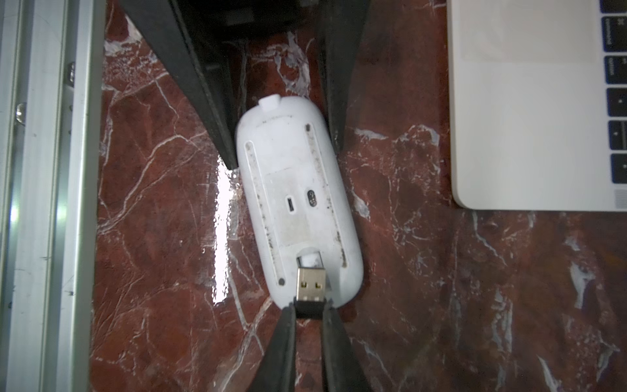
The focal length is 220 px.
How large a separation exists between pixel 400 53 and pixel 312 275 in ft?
0.469

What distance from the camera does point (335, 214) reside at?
11.5 centimetres

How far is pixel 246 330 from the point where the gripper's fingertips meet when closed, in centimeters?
6.4

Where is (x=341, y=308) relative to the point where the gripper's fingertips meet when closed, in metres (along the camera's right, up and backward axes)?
(0.020, -0.017, -0.042)

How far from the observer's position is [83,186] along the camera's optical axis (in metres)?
0.142

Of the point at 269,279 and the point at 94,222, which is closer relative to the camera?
the point at 269,279

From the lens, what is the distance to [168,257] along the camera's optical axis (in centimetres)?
14.0

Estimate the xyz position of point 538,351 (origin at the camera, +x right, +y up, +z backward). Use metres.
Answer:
(0.142, -0.091, -0.135)

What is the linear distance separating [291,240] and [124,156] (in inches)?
4.88

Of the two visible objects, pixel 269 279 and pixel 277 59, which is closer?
pixel 269 279

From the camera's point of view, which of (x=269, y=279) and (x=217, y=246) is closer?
(x=269, y=279)

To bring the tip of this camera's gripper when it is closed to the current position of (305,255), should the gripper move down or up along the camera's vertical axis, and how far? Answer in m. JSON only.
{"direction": "up", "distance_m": 0.020}

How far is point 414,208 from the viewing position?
0.141 m

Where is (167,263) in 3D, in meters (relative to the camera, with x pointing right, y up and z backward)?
(-0.090, -0.042, -0.140)

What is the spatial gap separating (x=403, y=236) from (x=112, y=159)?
19.4cm

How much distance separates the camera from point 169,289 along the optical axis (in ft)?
0.456

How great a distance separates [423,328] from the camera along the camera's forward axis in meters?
0.137

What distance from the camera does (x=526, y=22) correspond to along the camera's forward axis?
0.451ft

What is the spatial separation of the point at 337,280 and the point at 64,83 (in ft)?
0.694

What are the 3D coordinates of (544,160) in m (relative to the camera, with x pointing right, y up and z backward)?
(0.143, 0.018, -0.132)

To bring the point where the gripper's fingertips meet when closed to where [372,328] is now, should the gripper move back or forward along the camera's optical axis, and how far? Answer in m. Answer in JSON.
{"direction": "forward", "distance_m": 0.042}

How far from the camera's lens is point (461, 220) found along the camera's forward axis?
5.51 inches

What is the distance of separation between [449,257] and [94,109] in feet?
0.811

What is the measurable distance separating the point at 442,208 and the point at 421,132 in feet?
0.157

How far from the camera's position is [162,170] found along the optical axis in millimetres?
143
